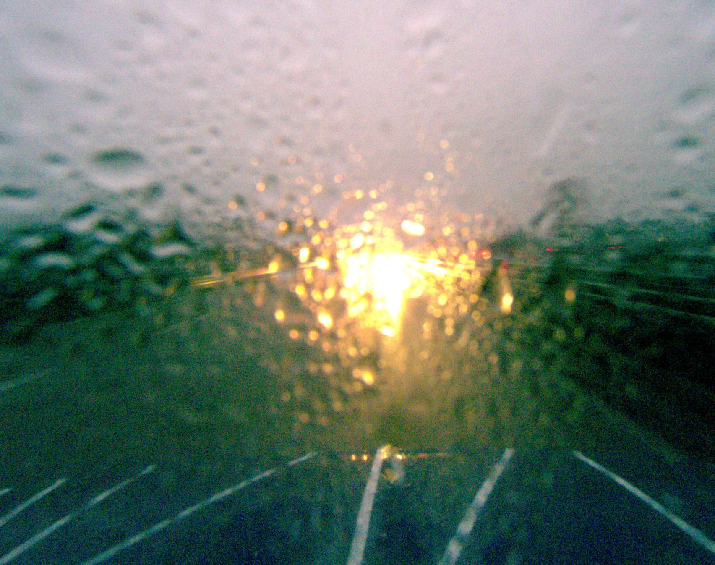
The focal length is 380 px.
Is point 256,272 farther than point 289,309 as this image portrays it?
Yes

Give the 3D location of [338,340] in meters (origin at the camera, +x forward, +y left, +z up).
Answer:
(7.26, 0.31, -1.06)

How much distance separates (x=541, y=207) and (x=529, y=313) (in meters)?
2.29

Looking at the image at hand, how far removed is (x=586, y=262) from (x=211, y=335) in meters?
8.03

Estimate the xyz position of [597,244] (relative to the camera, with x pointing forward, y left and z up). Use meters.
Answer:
(7.29, -4.81, 0.76)

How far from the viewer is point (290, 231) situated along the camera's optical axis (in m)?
68.3

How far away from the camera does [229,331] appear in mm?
8891

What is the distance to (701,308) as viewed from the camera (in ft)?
18.0

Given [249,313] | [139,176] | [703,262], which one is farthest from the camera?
[139,176]

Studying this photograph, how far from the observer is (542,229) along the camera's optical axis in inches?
302

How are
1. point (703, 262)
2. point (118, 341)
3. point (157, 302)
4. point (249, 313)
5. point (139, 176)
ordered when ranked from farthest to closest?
point (139, 176) → point (703, 262) → point (157, 302) → point (249, 313) → point (118, 341)

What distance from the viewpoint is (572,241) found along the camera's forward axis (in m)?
7.55

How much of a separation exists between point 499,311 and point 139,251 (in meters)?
18.6

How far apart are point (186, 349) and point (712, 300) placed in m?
8.39

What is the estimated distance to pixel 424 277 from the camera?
23.0 metres

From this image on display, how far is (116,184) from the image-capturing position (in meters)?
25.0

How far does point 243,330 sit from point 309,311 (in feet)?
8.87

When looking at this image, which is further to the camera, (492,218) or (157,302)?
(157,302)

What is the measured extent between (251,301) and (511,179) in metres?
10.4

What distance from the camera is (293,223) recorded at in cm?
6888

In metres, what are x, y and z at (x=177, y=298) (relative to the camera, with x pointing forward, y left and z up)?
(16.55, 7.42, -0.63)

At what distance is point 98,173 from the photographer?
23743 millimetres

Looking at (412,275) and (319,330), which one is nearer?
(319,330)
